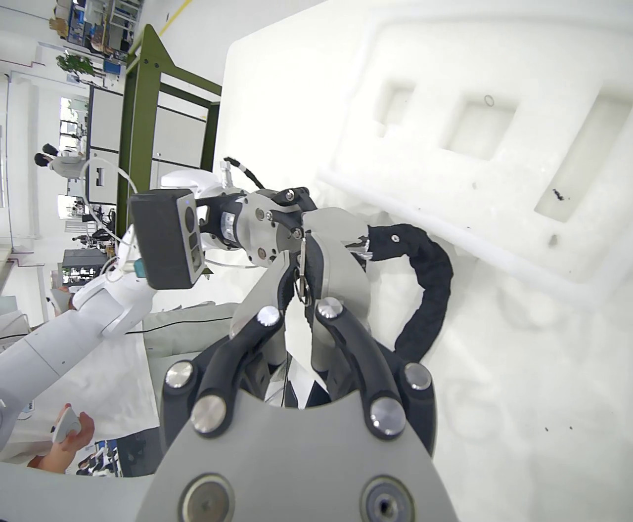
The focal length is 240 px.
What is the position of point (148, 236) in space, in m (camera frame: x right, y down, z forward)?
(-0.108, -0.012, 0.161)

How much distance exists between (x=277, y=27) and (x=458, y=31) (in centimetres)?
36.6

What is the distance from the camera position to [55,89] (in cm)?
399.6

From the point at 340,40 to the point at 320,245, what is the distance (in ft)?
1.240

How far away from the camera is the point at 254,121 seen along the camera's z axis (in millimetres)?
508

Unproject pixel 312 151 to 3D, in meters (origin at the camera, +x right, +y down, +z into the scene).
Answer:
(0.012, -0.168, 0.385)

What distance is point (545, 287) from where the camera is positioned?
172 millimetres

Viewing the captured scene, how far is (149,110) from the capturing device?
25.18 inches

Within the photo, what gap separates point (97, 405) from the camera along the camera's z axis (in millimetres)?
591

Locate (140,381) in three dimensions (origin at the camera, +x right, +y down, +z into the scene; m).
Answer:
(-0.474, 0.371, 0.666)

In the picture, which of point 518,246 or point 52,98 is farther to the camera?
point 52,98

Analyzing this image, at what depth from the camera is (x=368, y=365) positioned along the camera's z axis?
0.069m

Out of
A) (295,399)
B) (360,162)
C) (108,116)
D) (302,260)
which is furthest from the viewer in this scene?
(108,116)

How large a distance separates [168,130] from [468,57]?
1.798m

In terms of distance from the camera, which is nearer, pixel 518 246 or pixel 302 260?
pixel 302 260

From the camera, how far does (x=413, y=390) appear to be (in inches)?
2.61

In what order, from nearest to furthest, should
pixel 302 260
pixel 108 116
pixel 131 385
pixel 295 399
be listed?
pixel 302 260, pixel 131 385, pixel 295 399, pixel 108 116

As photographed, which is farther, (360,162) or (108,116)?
(108,116)

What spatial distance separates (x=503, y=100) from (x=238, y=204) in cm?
25.0

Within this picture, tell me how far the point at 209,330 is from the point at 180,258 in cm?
82.2

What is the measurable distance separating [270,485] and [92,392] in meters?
0.842

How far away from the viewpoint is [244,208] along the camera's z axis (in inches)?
8.22

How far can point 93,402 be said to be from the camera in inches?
23.20
